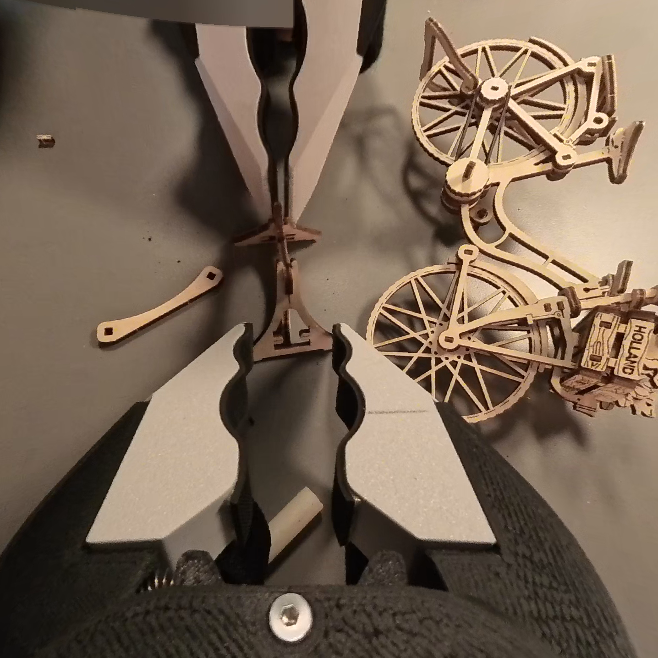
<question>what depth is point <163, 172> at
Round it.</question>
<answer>From the look of it, point <163, 172> is 18 centimetres from the camera.</answer>
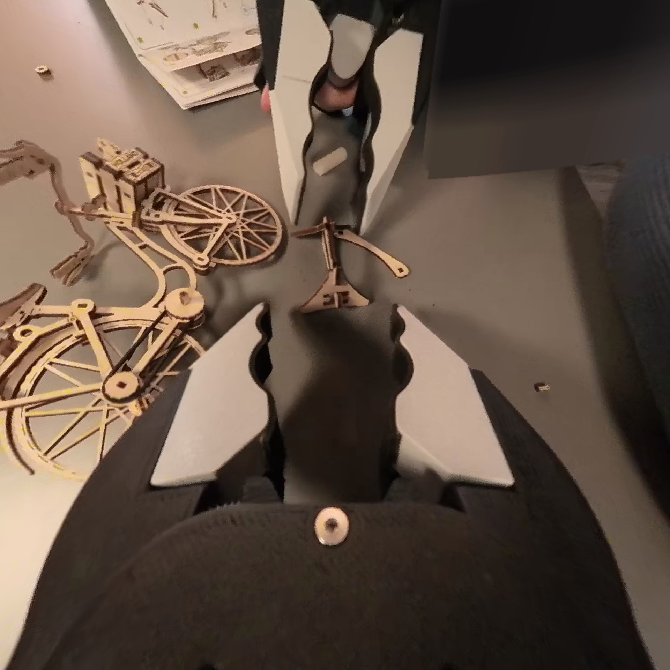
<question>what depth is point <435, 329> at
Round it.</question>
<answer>From the look of it, point <435, 329> is 17 centimetres from the camera.</answer>
